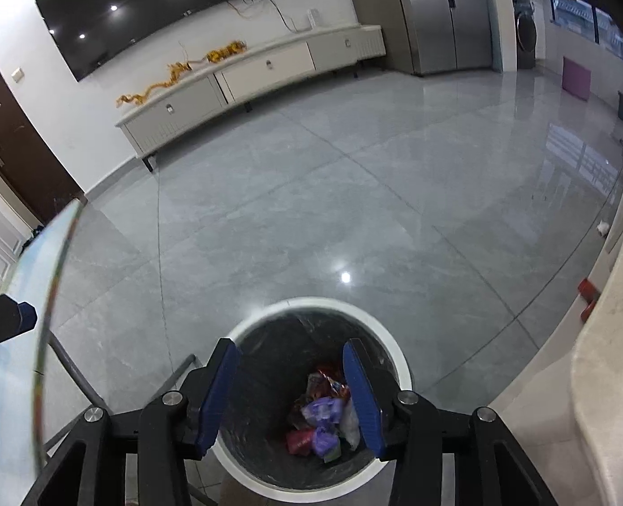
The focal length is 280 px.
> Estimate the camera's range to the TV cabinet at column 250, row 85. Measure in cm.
143.6 cm
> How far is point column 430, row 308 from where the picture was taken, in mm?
584 mm
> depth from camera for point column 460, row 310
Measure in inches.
22.1 in
